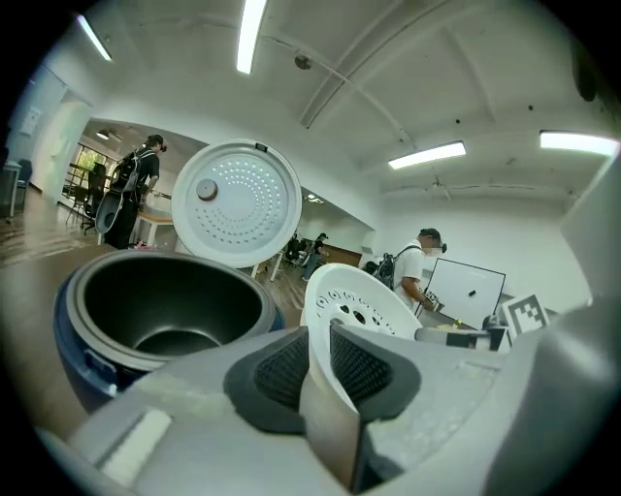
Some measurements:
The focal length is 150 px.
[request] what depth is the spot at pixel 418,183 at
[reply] Approximately 261.1 cm.
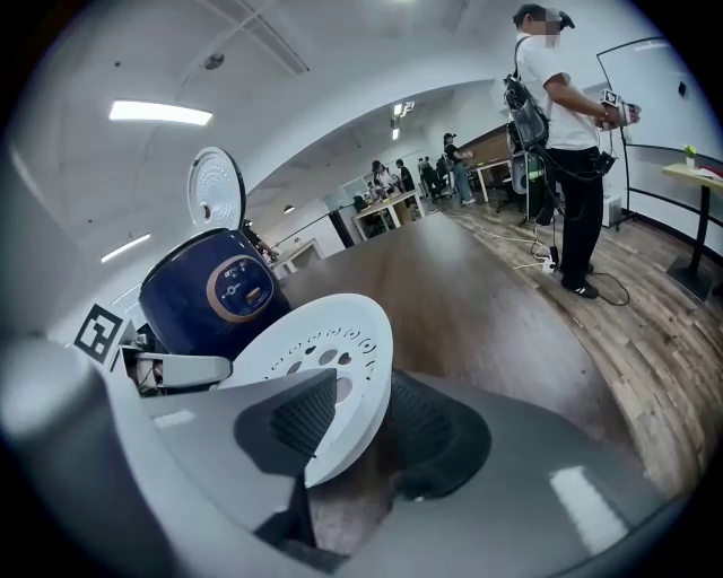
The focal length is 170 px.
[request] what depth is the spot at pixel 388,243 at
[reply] Approximately 46.7 cm.
